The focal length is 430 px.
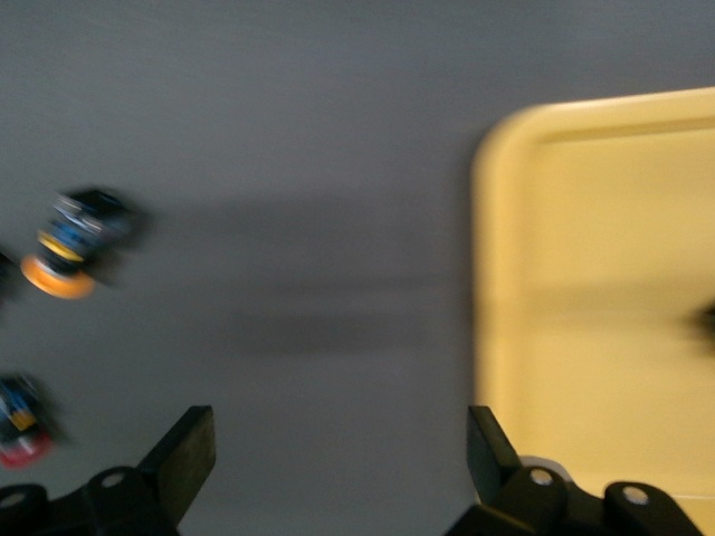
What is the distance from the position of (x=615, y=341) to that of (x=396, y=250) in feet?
0.547

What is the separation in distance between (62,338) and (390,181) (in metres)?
0.313

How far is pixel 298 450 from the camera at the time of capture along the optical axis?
1.249ft

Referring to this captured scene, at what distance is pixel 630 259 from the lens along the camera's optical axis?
0.916 ft

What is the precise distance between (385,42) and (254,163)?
113mm

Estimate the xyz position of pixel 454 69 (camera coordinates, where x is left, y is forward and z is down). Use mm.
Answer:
(-55, 253, -118)

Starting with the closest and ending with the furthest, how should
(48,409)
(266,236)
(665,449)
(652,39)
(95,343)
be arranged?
(652,39)
(266,236)
(665,449)
(95,343)
(48,409)

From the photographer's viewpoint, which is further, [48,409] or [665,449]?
[48,409]

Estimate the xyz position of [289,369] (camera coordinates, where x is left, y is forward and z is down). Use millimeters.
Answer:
(57, 349, 80)

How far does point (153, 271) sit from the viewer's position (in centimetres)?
33.2

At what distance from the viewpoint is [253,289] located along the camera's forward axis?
0.326m

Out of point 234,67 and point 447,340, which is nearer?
point 234,67

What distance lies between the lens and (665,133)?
25.0cm

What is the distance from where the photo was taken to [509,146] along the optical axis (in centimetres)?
24.2

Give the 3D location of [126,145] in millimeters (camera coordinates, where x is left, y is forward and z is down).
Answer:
(162, 298, -86)

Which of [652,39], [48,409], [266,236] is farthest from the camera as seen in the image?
[48,409]

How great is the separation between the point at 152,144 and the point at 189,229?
63 millimetres

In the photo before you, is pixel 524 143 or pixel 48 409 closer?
pixel 524 143

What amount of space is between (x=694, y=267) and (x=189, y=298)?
35.5 cm

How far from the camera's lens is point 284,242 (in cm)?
30.9

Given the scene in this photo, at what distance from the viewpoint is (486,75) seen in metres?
0.252

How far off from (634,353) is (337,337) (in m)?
0.213

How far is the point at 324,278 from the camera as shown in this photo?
315 mm
